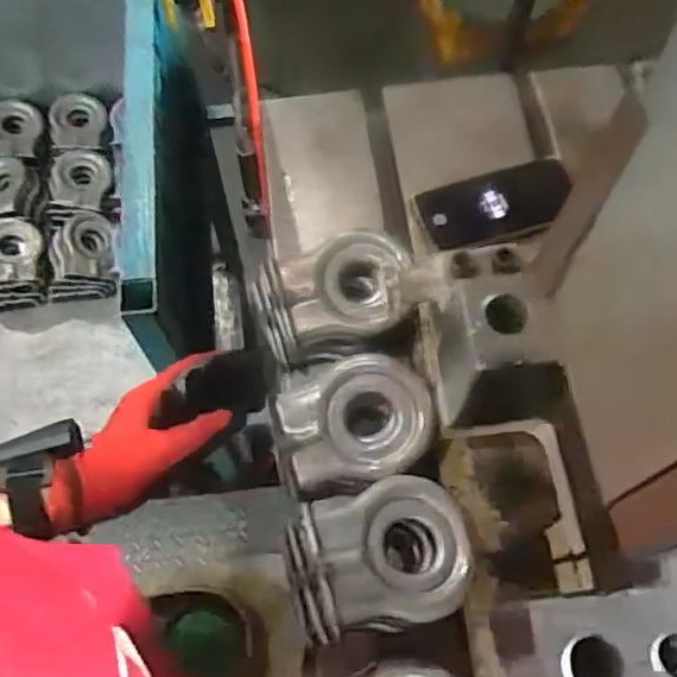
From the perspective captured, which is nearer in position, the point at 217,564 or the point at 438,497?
the point at 438,497

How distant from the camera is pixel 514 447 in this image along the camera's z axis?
56.6 cm

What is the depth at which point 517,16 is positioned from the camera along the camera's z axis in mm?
2191

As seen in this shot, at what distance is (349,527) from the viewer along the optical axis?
491 millimetres

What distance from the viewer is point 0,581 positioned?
27.5 cm

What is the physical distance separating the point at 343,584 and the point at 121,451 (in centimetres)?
17.2

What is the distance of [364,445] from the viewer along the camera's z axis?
0.545m

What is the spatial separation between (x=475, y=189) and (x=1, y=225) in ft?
2.476

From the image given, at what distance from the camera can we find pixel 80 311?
108.8 cm

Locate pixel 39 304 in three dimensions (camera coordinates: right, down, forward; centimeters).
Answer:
(-45.8, -5.2, 107.6)

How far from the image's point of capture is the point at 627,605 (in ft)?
1.138

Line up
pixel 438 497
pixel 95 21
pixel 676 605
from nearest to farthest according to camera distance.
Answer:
pixel 676 605
pixel 438 497
pixel 95 21

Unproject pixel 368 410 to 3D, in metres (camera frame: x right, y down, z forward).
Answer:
(0.026, 0.062, 0.611)

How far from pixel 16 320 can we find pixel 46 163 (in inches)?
10.19

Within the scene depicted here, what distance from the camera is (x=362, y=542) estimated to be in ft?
1.603

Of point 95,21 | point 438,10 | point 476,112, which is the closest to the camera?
point 476,112

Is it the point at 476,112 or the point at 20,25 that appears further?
the point at 20,25

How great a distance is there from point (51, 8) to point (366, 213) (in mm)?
604

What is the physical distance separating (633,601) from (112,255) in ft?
2.970

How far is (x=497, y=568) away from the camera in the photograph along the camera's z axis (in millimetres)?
541

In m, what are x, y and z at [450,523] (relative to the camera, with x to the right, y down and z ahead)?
(0.078, 0.129, 0.499)

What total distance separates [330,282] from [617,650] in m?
0.356
